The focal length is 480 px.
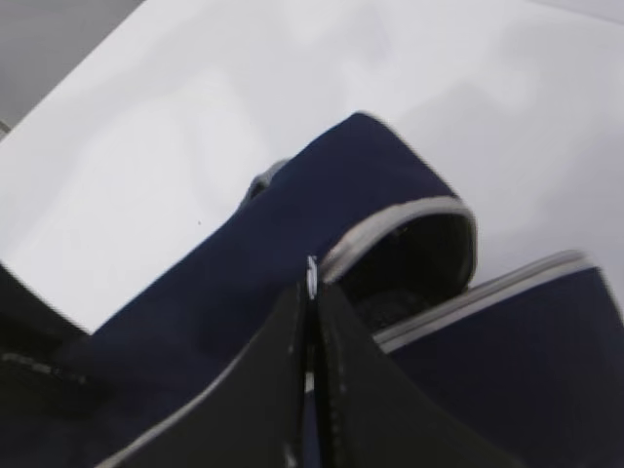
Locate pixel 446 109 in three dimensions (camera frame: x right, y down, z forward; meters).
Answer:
(0.117, -0.095, 0.427)

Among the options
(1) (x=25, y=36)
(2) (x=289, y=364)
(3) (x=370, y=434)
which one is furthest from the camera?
(1) (x=25, y=36)

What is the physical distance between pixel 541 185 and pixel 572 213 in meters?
0.03

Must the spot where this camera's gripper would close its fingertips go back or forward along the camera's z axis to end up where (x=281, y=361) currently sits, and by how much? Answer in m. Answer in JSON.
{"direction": "back", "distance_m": 0.038}

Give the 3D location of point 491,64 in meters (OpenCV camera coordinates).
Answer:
(0.159, -0.136, 0.433)

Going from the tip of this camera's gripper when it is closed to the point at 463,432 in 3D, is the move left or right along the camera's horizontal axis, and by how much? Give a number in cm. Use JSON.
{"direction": "right", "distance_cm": 2.1}

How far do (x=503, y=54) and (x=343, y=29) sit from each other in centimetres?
16.5

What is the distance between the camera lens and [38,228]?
49.5cm

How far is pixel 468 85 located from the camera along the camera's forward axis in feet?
1.42

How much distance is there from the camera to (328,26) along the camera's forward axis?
1.689 feet

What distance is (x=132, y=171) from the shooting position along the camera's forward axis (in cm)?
49.7

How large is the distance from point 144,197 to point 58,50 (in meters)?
0.32

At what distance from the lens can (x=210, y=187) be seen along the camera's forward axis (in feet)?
1.51

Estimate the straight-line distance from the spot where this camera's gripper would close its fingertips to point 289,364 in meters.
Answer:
0.04

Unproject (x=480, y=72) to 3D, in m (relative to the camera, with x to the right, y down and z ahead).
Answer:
(0.149, -0.129, 0.433)

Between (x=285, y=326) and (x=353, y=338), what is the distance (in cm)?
1.4

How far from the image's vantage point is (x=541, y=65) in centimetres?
41.7

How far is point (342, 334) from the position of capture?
0.09m

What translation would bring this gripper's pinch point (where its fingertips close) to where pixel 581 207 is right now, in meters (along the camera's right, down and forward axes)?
(0.198, -0.032, 0.235)

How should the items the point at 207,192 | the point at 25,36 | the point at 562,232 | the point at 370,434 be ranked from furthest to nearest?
the point at 25,36, the point at 207,192, the point at 562,232, the point at 370,434

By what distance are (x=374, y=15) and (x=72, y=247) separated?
1.263 feet

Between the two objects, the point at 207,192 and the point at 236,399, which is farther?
the point at 207,192

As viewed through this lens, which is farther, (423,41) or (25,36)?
(25,36)

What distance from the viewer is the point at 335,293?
0.358 ft

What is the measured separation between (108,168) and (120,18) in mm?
258

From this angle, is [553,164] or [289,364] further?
[553,164]

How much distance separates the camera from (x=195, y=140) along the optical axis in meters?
0.49
